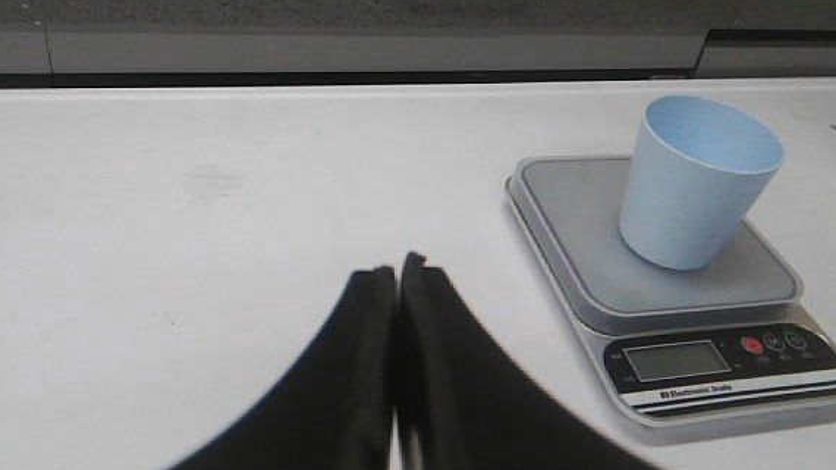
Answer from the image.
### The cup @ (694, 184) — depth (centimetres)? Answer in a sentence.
Looking through the camera, the cup @ (694, 184) is about 38.3 cm away.

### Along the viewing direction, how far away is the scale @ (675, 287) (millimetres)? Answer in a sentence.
The depth of the scale @ (675, 287) is 417 mm.

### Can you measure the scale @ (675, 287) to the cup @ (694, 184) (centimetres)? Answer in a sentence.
A straight line from the scale @ (675, 287) to the cup @ (694, 184) would be 6.9 cm long.

